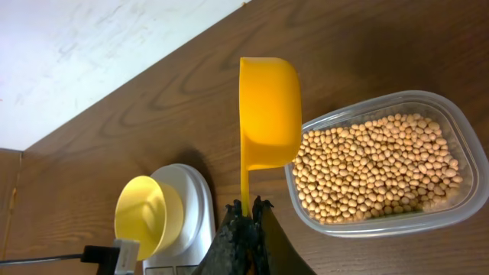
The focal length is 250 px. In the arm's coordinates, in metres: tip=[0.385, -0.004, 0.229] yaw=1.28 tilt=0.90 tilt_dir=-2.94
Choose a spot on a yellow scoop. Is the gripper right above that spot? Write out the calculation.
Yellow scoop: pixel (270, 113)
Going straight down, the gripper lands at: (335, 224)
Gap right in the image ≈ 0.014 m, after correcting for the viewing angle (in raw pixels, the point is left of the landing spot)
Gap up in the image ≈ 0.043 m
Image right, in the arm's axes = (cos(yaw), sin(yaw)) = (cos(1.28), sin(1.28)) = (0.287, 0.958)
Image up, in the arm's axes = (-sin(yaw), cos(yaw)) = (-0.958, 0.287)
Move = gap right · image right + gap up · image up = 0.014 · (0.287, 0.958) + 0.043 · (-0.958, 0.287) = (-0.037, 0.026) m
Target = tip + move = (0.385, -0.004) + (-0.037, 0.026) = (0.348, 0.022) m
Length of the move = √((-0.037)² + 0.026²) = 0.045 m
Lined up (within 0.02 m)? 0.045 ≥ 0.02, so no
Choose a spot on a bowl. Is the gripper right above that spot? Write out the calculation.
Bowl: pixel (148, 221)
Going straight down, the gripper lands at: (335, 224)
Gap right in the image ≈ -0.302 m
Gap up in the image ≈ 0.002 m
Image right, in the arm's axes = (cos(yaw), sin(yaw)) = (cos(1.28), sin(1.28)) = (0.287, 0.958)
Image up, in the arm's axes = (-sin(yaw), cos(yaw)) = (-0.958, 0.287)
Move = gap right · image right + gap up · image up = -0.302 · (0.287, 0.958) + 0.002 · (-0.958, 0.287) = (-0.089, -0.289) m
Target = tip + move = (0.385, -0.004) + (-0.089, -0.289) = (0.296, -0.293) m
Length of the move = √((-0.089)² + (-0.289)²) = 0.302 m
Lined up (within 0.02 m)? 0.302 ≥ 0.02, so no
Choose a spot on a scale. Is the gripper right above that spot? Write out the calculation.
Scale: pixel (176, 262)
Going straight down, the gripper lands at: (335, 224)
Gap right in the image ≈ -0.253 m
Gap up in the image ≈ -0.057 m
Image right, in the arm's axes = (cos(yaw), sin(yaw)) = (cos(1.28), sin(1.28)) = (0.287, 0.958)
Image up, in the arm's axes = (-sin(yaw), cos(yaw)) = (-0.958, 0.287)
Move = gap right · image right + gap up · image up = -0.253 · (0.287, 0.958) + (-0.057) · (-0.958, 0.287) = (-0.018, -0.259) m
Target = tip + move = (0.385, -0.004) + (-0.018, -0.259) = (0.367, -0.263) m
Length of the move = √((-0.018)² + (-0.259)²) = 0.260 m
Lined up (within 0.02 m)? 0.260 ≥ 0.02, so no
